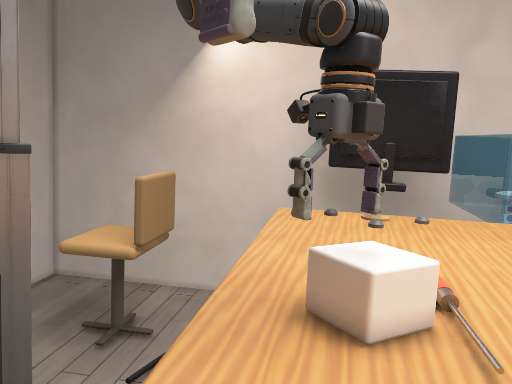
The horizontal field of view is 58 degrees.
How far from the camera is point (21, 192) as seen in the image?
2.439 ft

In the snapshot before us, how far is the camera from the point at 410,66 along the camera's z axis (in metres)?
2.527

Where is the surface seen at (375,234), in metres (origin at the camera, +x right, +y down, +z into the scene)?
(0.302, 0.108, 1.158)

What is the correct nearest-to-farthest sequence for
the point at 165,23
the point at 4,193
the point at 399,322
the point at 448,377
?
the point at 448,377 → the point at 399,322 → the point at 4,193 → the point at 165,23

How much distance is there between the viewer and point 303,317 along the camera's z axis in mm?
600

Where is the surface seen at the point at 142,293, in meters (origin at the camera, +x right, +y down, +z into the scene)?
(-0.681, 0.609, 2.748)

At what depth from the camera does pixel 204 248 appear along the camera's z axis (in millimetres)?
2843

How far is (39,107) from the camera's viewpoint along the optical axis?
277.5cm

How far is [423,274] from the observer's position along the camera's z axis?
55.7 centimetres

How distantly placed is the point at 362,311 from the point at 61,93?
2.818 meters

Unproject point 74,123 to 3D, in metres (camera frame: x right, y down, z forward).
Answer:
(-1.146, -0.433, 2.891)

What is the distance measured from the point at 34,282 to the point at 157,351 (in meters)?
1.246

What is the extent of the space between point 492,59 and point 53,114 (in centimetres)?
260.3

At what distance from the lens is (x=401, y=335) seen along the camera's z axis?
55.1 cm

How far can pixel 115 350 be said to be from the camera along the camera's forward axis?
6.647ft

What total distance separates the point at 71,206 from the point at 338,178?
5.601 ft

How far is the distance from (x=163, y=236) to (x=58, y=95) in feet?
4.300

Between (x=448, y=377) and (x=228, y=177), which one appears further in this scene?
(x=228, y=177)

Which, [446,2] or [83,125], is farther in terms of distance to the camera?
[83,125]

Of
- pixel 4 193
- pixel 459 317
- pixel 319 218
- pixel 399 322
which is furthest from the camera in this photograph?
pixel 319 218

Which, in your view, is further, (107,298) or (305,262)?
(107,298)

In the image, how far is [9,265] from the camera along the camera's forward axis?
74.8 cm

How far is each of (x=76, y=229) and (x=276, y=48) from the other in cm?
170.4
